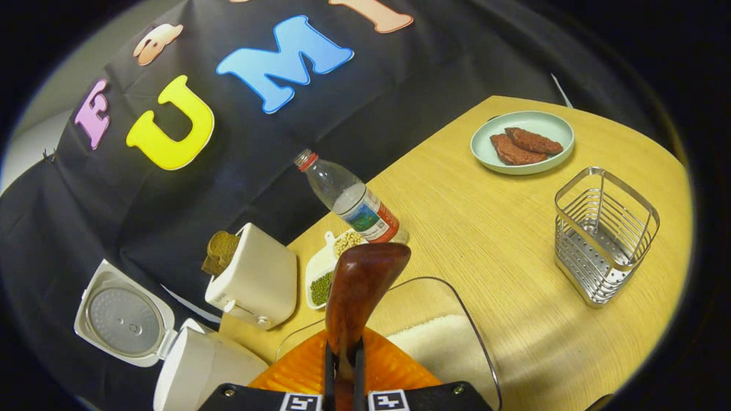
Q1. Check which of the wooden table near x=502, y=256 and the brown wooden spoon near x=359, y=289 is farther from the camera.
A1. wooden table

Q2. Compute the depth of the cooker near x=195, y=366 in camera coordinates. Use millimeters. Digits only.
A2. 175

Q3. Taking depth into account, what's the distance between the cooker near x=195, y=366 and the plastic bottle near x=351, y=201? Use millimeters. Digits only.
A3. 348

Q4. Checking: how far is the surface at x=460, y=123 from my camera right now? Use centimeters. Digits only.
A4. 62.1

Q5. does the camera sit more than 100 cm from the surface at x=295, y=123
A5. no

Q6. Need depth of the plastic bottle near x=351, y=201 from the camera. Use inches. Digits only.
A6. 12.6

